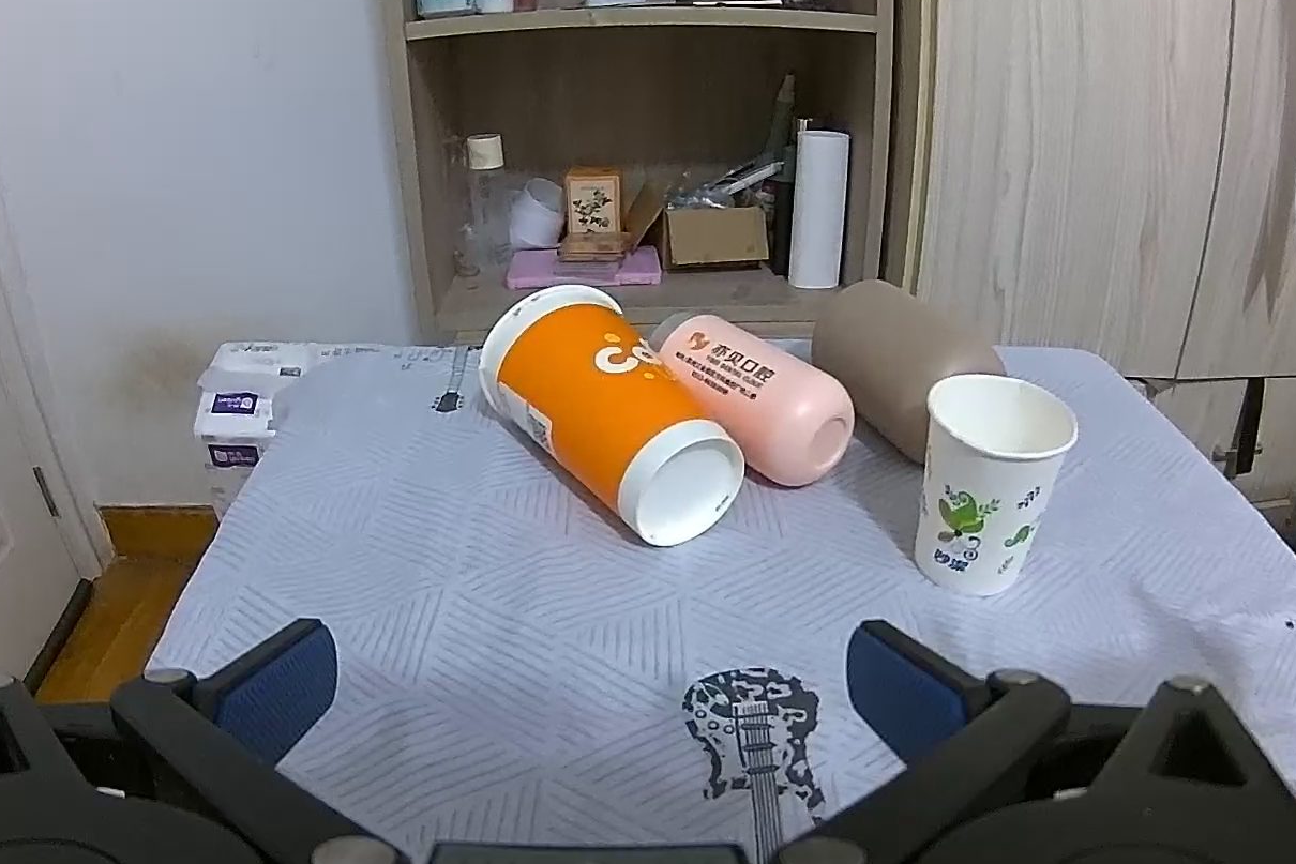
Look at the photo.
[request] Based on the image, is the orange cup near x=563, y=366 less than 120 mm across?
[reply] yes
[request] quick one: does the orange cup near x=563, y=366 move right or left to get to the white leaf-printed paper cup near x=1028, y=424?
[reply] right
